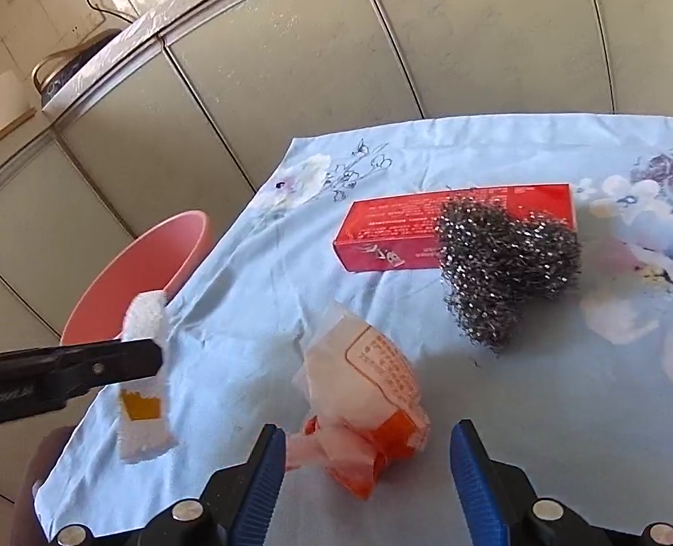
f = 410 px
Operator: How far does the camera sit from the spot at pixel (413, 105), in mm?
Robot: 738
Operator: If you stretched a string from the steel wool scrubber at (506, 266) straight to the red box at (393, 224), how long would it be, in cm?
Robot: 8.3
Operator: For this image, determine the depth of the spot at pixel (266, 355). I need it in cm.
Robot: 23.6
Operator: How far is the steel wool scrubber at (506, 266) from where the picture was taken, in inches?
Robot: 6.4
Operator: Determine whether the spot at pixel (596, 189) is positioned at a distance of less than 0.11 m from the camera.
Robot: No
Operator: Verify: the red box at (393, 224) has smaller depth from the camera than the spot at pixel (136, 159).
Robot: Yes
